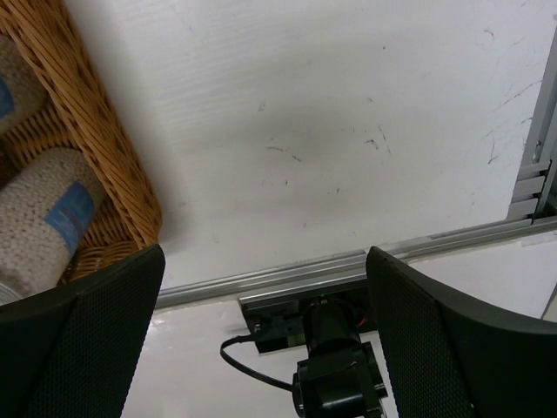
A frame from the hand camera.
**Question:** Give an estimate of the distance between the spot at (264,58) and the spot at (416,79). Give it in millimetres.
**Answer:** Approximately 123 millimetres.

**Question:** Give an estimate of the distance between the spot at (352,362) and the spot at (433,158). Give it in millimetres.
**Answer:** Approximately 203 millimetres.

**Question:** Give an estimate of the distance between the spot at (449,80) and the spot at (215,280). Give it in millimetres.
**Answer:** Approximately 303 millimetres.

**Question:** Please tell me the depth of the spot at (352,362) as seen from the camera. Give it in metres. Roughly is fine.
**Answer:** It's about 0.31 metres away.

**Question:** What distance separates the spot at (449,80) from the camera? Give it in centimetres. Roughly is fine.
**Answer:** 27 centimetres or so.

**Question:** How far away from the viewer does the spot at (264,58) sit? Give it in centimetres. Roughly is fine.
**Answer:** 25 centimetres.

